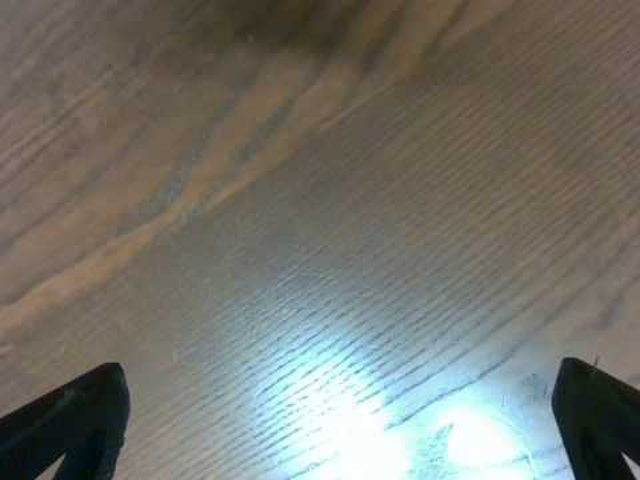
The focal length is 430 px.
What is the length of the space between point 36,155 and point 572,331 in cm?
31.3

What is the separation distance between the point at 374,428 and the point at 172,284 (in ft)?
0.470

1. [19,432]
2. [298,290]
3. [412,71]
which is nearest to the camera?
[19,432]

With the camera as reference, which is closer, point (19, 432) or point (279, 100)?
point (19, 432)

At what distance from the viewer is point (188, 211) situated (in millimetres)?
240

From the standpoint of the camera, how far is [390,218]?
0.234 metres

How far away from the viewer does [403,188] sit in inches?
9.12

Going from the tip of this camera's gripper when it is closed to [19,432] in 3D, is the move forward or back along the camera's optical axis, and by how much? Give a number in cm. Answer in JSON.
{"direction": "back", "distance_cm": 2.8}

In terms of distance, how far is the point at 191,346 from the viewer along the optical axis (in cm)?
25.2

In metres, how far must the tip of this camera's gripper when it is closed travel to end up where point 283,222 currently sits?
0.152

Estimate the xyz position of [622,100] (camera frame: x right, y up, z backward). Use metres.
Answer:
(0.159, 0.073, -0.218)

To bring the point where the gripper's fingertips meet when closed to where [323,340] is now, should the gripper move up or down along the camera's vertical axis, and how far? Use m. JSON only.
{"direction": "down", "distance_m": 0.023}

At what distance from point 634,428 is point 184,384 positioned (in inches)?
9.21

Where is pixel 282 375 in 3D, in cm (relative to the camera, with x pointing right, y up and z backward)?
(-2.2, -7.8, -25.1)

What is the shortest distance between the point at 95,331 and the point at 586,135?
0.293 metres

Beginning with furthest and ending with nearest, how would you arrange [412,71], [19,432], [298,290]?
[298,290] → [412,71] → [19,432]

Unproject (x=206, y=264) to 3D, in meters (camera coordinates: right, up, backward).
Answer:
(-0.063, -0.014, -0.244)

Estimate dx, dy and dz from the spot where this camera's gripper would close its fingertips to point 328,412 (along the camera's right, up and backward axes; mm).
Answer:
(2, -67, -158)

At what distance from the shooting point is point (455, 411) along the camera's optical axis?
249 millimetres

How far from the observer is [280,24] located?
0.223 metres

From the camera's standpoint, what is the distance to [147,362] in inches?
10.03

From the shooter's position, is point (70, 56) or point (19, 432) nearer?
point (19, 432)

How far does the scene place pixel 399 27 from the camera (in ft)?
0.722

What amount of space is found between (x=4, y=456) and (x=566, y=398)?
0.331 feet

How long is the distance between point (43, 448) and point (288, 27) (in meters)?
0.211

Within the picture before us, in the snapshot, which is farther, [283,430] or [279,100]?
[283,430]

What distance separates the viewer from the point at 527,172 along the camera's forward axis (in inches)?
8.92
